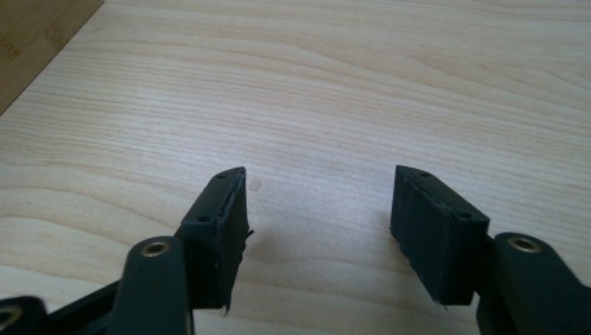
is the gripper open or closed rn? Open
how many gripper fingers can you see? Two
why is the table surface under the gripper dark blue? It isn't dark blue, it's a light wood-grain surface.
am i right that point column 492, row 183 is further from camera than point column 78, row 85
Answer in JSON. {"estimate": false}
